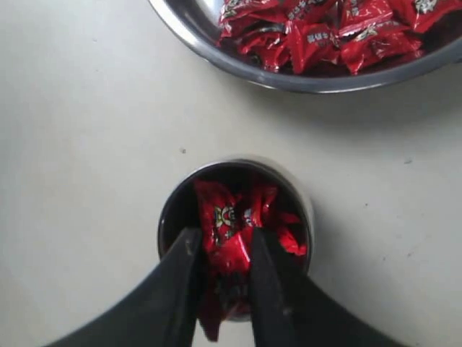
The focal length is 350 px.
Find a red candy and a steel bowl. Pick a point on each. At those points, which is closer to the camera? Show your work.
Red candy: pixel (359, 14), depth ≈ 19.5 cm
Steel bowl: pixel (443, 50), depth ≈ 16.5 cm
Comparison: 16.5 < 19.5
Answer: steel bowl
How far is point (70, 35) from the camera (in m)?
0.252
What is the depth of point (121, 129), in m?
0.243
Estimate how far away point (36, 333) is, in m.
0.252
